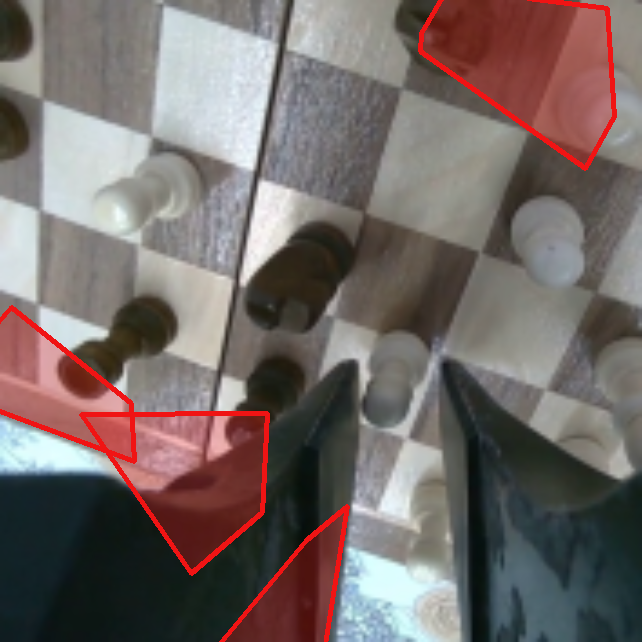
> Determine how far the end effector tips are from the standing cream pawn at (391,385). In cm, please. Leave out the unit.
1.1
